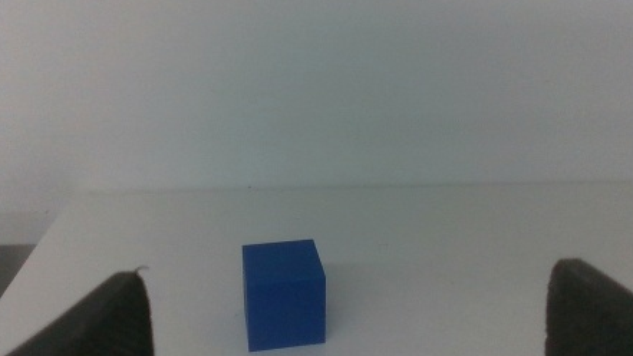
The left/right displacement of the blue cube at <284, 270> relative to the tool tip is 1.2 in left.
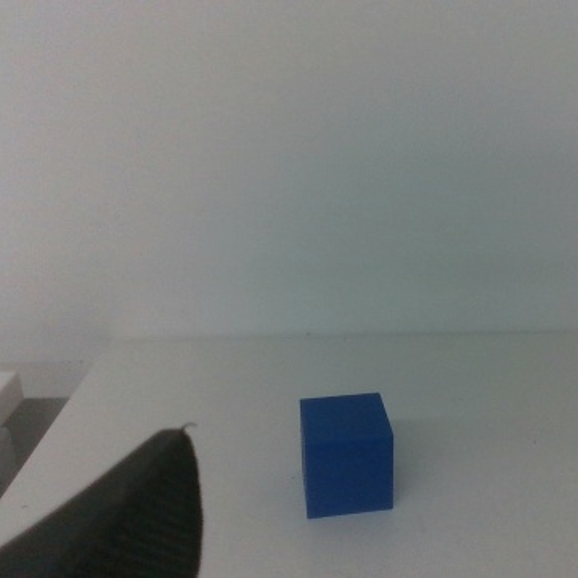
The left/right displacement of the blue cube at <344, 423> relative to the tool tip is 1.3 in left.
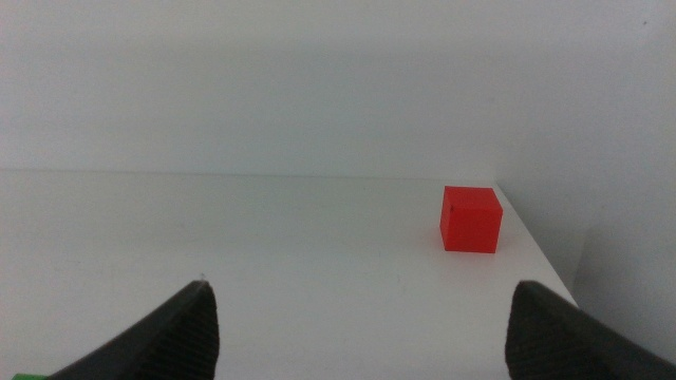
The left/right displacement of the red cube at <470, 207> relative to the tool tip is 4.8 in right.
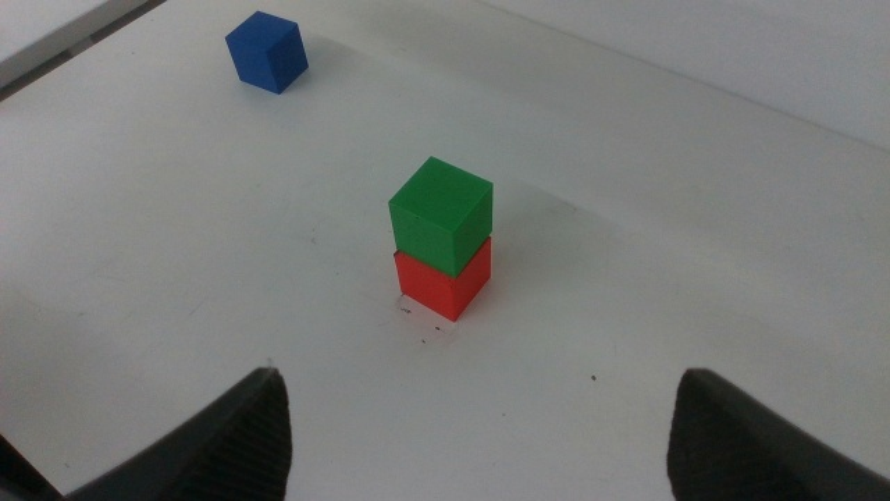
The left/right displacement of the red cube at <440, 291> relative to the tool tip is 0.5 in left.
